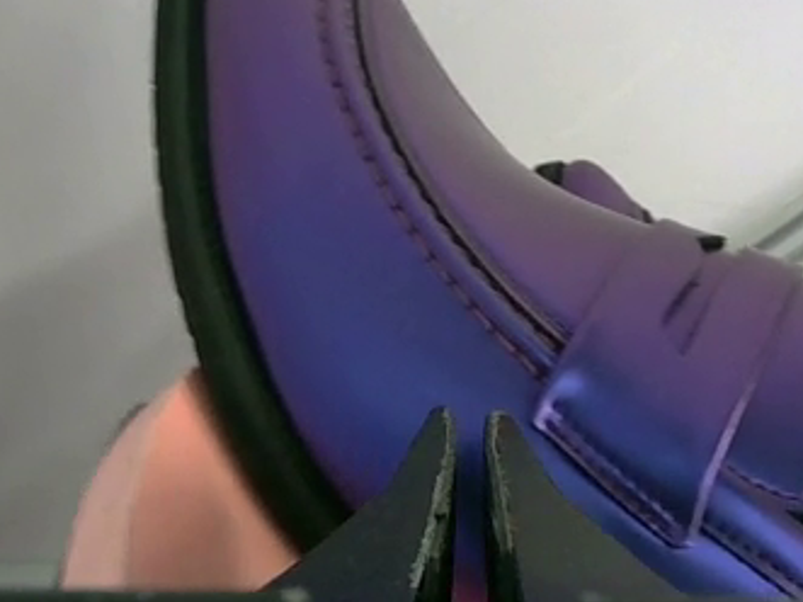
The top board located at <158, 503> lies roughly 47 millimeters from the fingertips.
